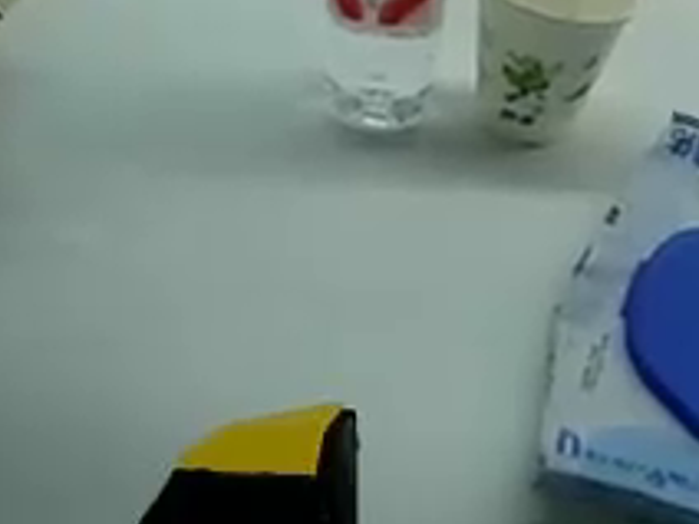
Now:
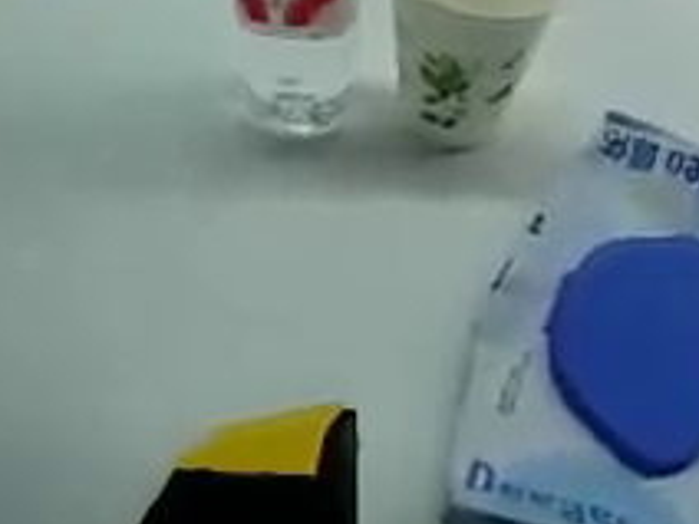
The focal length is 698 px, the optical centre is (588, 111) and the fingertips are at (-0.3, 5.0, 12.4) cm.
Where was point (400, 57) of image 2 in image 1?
[481, 58]
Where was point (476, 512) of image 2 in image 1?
[567, 475]
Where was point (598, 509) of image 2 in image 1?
[676, 474]
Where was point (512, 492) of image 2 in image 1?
[597, 458]
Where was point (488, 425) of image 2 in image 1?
[573, 398]
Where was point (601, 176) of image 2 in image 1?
[671, 172]
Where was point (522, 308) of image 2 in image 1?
[601, 292]
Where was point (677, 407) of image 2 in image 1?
out of view
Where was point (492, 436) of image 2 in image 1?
[576, 408]
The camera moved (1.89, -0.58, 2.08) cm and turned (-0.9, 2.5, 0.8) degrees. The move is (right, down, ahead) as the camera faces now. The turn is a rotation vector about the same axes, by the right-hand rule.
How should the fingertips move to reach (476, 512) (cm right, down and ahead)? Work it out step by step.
Same point in image 1: (567, 475)
Lens distortion: too large to triangulate
Estimated depth ≈ 17.5 cm
Right of the camera ≈ -3.2 cm
Down from the camera ≈ 11.5 cm
From the fingertips = (right, down, depth) − fingertips = (-3.2, 11.5, 17.5) − (-0.3, 5.0, 12.4) = (-2.9, 6.5, 5.1) cm
Between the fingers? no
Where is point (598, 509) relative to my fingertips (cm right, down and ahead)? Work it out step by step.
Same point in image 1: (676, 474)
Lens distortion: too large to triangulate
Estimated depth ≈ 19.2 cm
Right of the camera ≈ 0.3 cm
Down from the camera ≈ 12.4 cm
From the fingertips = (right, down, depth) − fingertips = (0.3, 12.4, 19.2) − (-0.3, 5.0, 12.4) = (0.6, 7.4, 6.8) cm
Between the fingers? no
